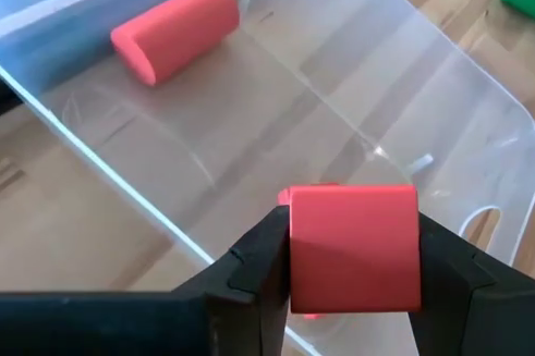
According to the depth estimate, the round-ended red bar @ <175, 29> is 17.2cm from the camera.
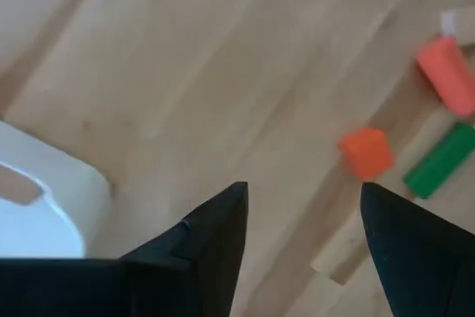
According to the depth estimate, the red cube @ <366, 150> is 24.5cm from the camera.
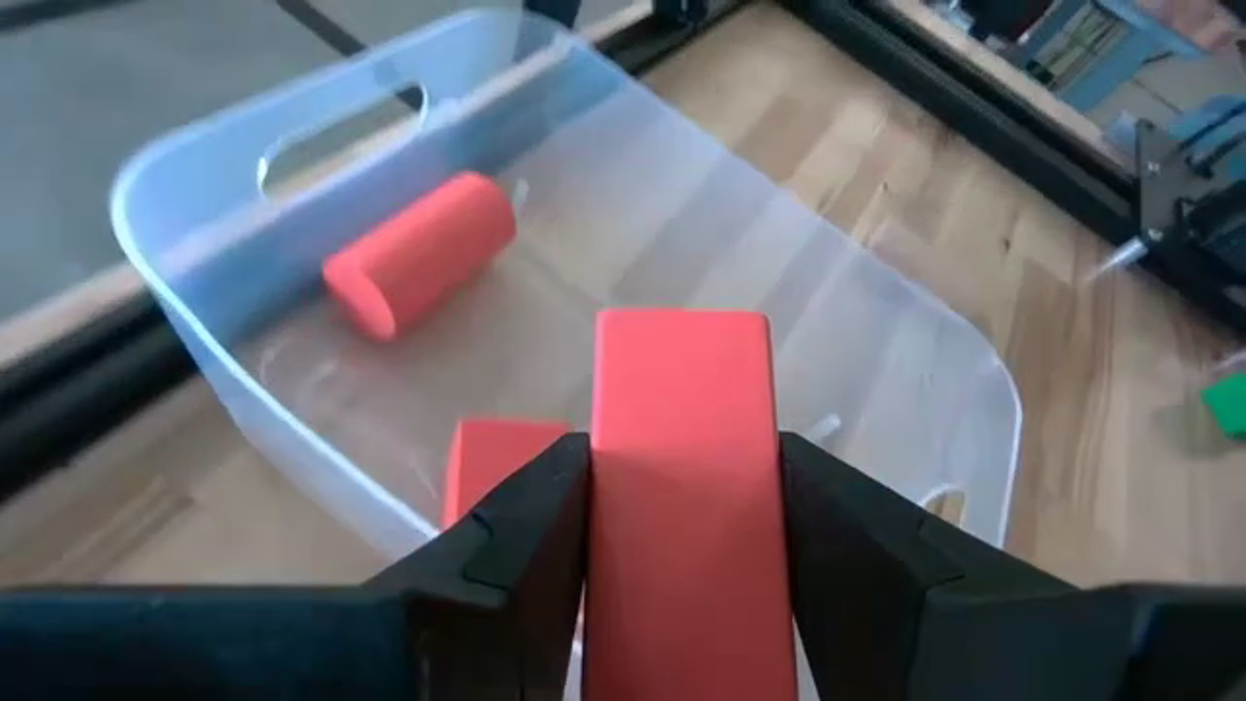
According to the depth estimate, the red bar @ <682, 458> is 9.6cm from the camera.
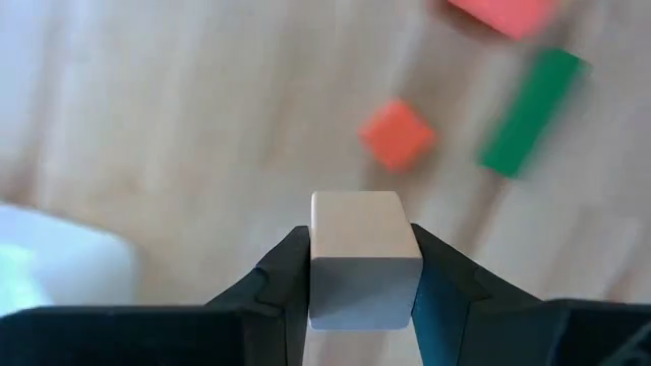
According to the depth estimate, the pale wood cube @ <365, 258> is 8.3cm from the camera.
